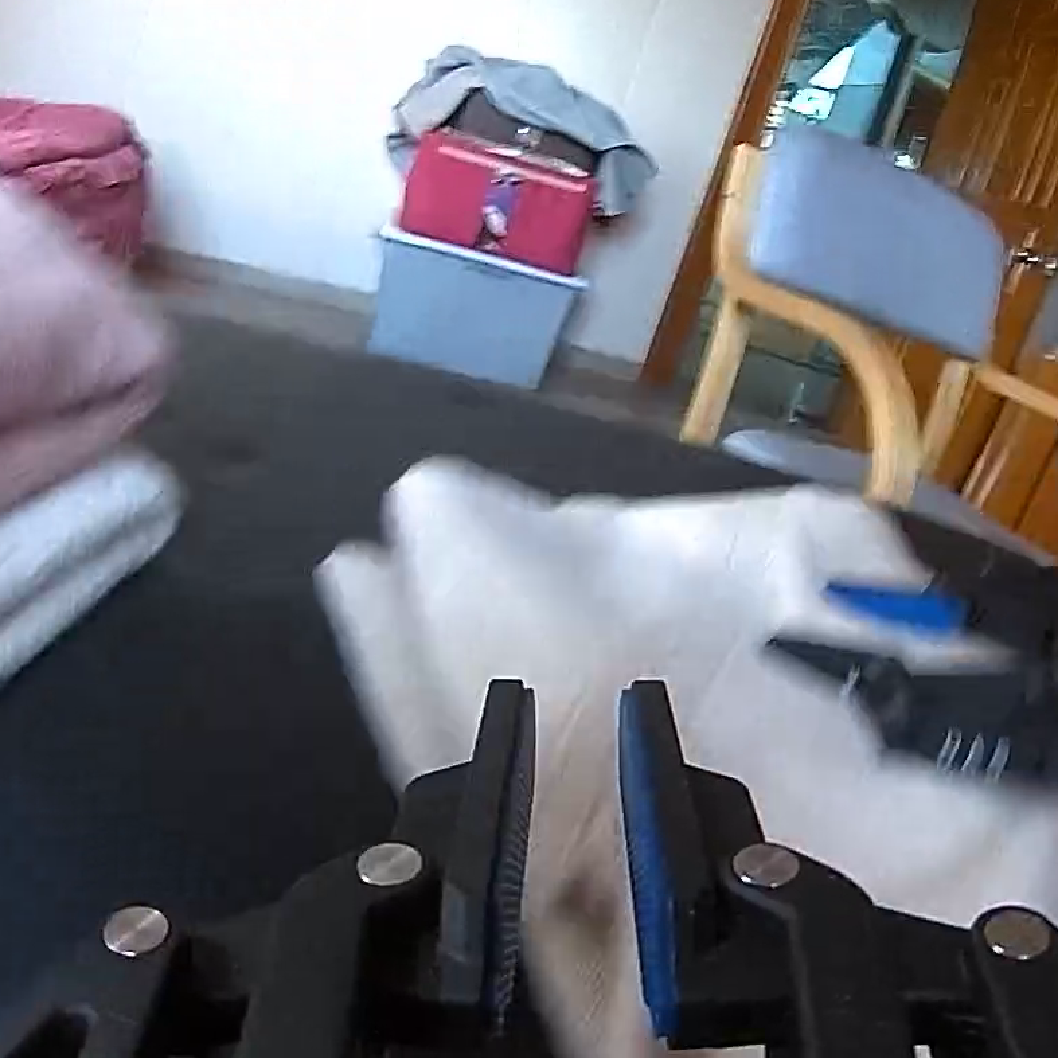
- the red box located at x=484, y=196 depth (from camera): 81.1 in
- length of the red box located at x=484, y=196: 19.5 in
